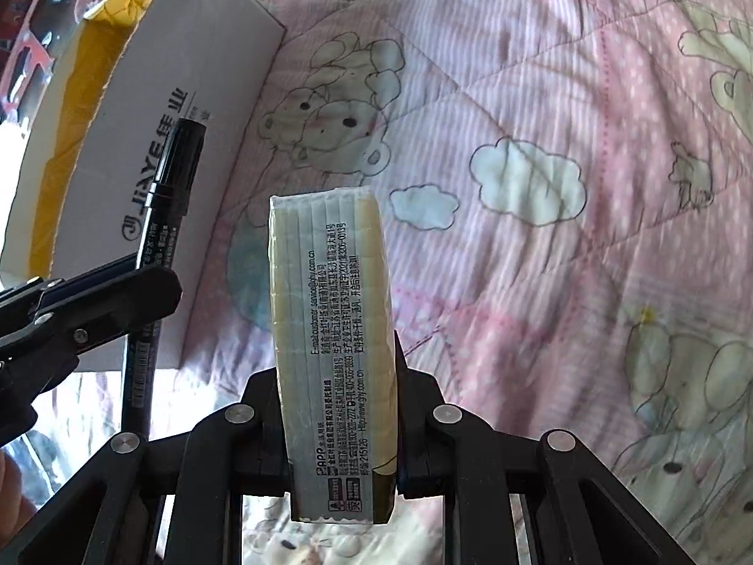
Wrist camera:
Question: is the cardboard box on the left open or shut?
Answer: Open

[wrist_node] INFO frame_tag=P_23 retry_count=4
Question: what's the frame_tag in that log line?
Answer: The frame_tag is P_23.

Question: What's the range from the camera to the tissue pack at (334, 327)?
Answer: 0.07 metres from the camera.

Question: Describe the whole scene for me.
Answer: A black gripper holds a small white and pale yellow packet with printed text, upright over a pink quilted cloth with cartoon animals and clouds. On the left there's an open cardboard box with a black marker pen in front of it. Another black jointed arm part reaches in from the left edge, with a bit of someone's skin showing below it.

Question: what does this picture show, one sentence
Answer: A black gripper holding a small printed packet above a pink cartoon-print quilt, with a black marker and a cardboard box to the left.

